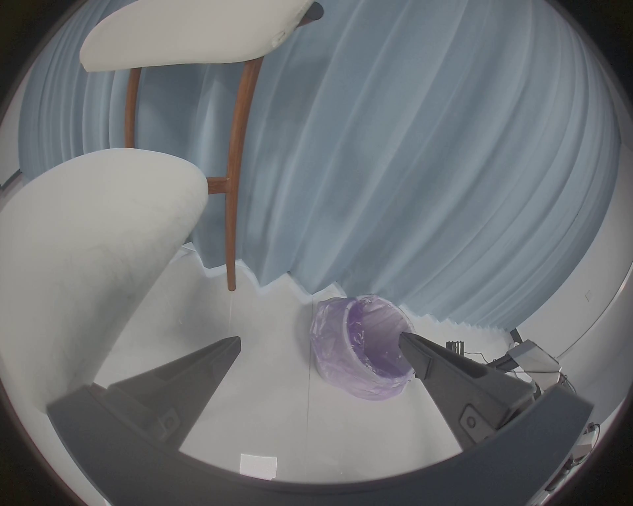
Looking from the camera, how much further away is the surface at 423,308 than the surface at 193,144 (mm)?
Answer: 424 millimeters
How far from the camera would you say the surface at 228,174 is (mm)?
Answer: 285 millimeters
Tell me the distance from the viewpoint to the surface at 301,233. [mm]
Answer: 551 millimeters
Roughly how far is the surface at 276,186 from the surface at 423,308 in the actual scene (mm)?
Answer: 859 millimeters
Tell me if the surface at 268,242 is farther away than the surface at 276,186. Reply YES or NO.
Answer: YES
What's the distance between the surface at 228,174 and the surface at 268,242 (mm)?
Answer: 221 millimeters
